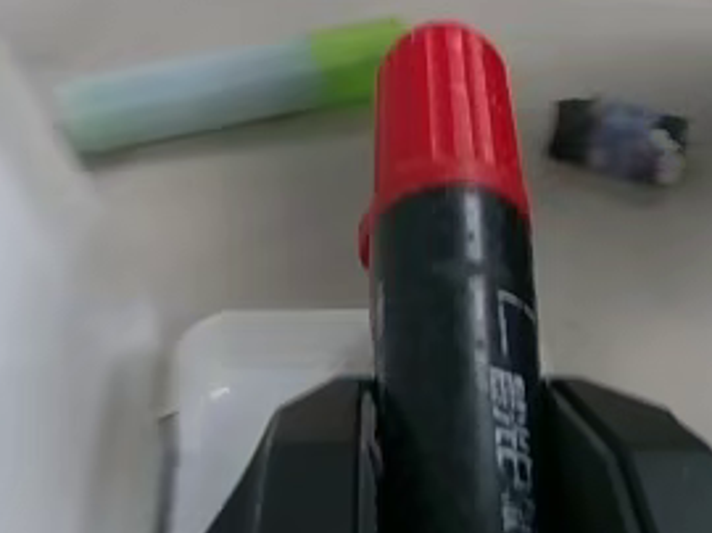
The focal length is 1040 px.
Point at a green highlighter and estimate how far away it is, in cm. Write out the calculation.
Location: (141, 104)
Edges: (228, 51), (242, 123)
Apparent span = sqrt((242 - 228)^2 + (123 - 51)^2) = 73 px
Physical span ≈ 2.1 cm
Depth = focal length * physical span / apparent span = 1040 * 2.1 / 73 = 29.9 cm
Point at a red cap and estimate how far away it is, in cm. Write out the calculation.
Location: (446, 130)
Edges: (376, 146), (511, 124)
Apparent span = sqrt((511 - 376)^2 + (146 - 124)^2) = 137 px
Physical span ≈ 1.6 cm
Depth = focal length * physical span / apparent span = 1040 * 1.6 / 137 = 12.1 cm
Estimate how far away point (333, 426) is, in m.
0.081
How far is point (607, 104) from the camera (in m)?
0.283
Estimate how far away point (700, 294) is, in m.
0.256
